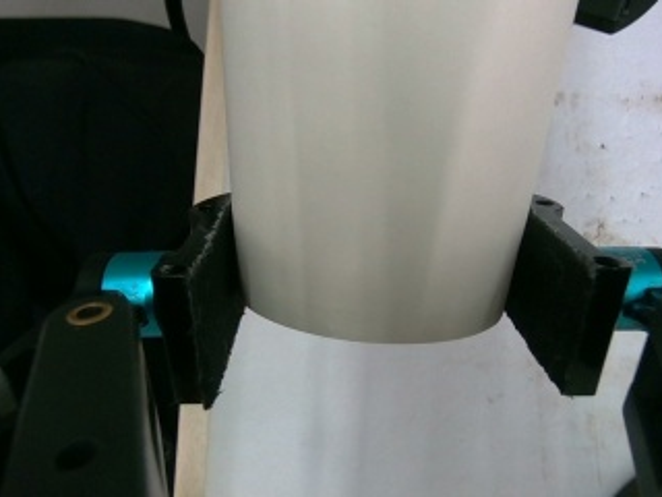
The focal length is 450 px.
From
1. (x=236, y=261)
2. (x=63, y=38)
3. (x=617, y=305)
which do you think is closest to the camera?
(x=617, y=305)

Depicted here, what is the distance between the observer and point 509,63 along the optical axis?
0.07m

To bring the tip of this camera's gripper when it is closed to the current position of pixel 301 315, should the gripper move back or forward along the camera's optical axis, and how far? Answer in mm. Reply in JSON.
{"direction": "back", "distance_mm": 28}

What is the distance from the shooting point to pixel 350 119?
0.07 m

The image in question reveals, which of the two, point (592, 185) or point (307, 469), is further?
point (592, 185)

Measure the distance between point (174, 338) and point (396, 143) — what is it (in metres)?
0.05

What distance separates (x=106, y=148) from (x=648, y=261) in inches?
14.10

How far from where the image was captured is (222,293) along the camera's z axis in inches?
3.46

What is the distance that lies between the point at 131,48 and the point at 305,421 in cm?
37.3

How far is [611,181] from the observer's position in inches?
8.23

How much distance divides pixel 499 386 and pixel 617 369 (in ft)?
0.17

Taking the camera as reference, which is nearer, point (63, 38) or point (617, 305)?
point (617, 305)

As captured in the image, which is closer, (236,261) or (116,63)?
(236,261)

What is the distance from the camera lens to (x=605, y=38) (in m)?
0.22

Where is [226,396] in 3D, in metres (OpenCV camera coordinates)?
(-0.045, 0.063, 0.193)

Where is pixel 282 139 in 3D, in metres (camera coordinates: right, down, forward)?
(-0.008, -0.018, 0.074)

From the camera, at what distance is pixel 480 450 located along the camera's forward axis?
0.19m

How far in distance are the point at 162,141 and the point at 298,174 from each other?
311 millimetres

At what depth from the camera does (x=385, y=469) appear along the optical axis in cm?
18.7

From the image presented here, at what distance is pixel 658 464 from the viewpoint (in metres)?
0.06

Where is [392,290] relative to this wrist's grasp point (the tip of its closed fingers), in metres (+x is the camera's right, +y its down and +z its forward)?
(0.001, 0.001, -0.034)

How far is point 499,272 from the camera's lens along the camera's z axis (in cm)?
8.6

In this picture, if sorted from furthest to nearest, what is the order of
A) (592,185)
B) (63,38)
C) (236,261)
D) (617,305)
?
1. (63,38)
2. (592,185)
3. (236,261)
4. (617,305)

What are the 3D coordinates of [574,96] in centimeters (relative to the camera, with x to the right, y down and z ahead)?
(11.9, -7.4, 21.7)

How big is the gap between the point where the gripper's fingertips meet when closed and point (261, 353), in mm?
101

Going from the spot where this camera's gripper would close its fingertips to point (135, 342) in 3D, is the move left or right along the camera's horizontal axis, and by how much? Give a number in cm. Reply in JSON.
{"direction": "left", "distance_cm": 3.7}
